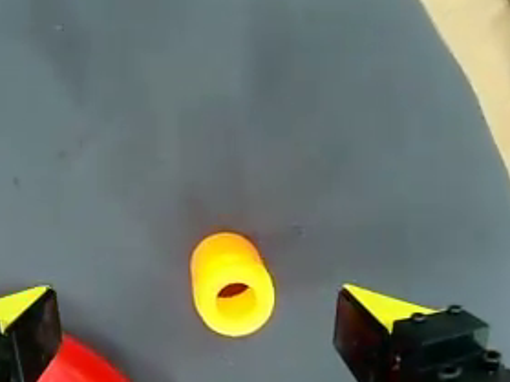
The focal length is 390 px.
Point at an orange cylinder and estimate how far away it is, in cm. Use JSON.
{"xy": [234, 297], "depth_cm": 13.6}
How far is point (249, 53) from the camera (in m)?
0.18
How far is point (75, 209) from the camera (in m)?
0.17
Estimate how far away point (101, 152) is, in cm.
17.7
